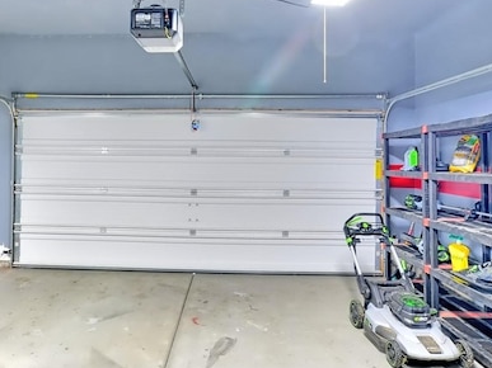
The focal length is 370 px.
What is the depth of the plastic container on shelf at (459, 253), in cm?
290.6
